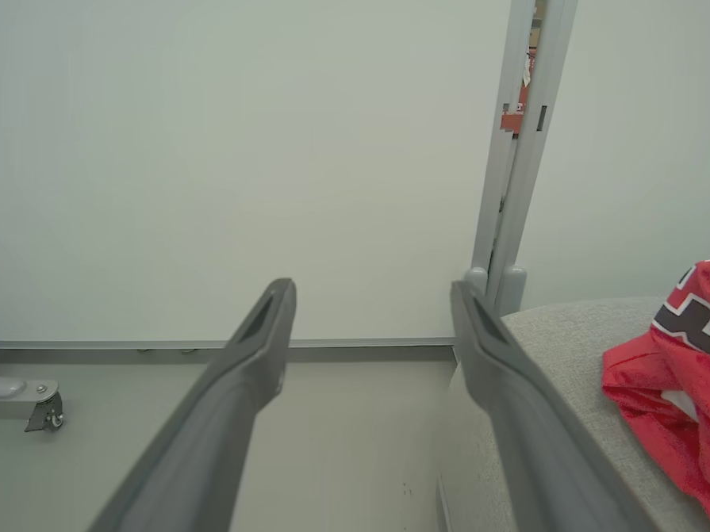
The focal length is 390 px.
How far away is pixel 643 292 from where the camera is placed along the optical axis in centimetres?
70.0

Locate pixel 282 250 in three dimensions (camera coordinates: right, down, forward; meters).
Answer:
(-0.122, -0.026, 0.655)

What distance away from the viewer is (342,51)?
50.9cm

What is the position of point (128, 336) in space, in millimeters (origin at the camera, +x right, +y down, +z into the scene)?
(-434, 135, 746)

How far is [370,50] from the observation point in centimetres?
50.9

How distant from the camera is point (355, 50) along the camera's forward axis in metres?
0.509

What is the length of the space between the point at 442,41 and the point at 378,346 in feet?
1.724

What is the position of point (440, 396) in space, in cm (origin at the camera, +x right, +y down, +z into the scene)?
(15.8, 24.1, 72.0)

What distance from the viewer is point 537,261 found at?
0.669m

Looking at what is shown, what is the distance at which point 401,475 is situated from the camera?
1.959ft

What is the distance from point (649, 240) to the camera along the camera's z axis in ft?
2.125

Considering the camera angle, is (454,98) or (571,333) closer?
(571,333)

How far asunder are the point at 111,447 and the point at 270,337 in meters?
0.733

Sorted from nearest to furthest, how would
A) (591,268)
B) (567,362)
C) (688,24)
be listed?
1. (567,362)
2. (688,24)
3. (591,268)

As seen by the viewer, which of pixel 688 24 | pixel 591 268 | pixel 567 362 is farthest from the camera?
pixel 591 268

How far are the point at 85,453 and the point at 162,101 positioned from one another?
0.574 metres

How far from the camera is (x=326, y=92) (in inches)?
21.05

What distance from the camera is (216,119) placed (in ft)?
1.805

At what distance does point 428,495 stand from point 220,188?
55.5 cm

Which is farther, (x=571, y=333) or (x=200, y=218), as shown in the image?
(x=200, y=218)

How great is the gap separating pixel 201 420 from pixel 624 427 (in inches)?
12.14

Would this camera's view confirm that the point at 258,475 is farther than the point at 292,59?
Yes

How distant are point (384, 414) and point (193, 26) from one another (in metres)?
0.659
